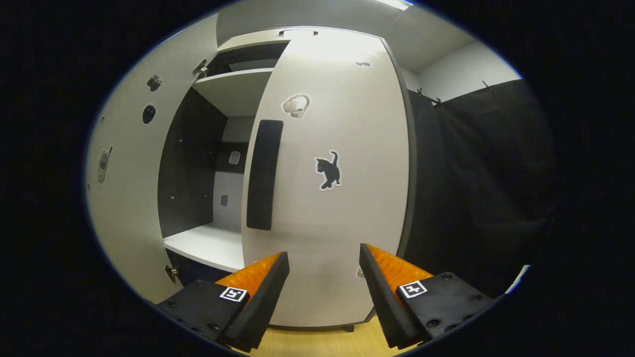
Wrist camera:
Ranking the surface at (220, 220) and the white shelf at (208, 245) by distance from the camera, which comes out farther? surface at (220, 220)
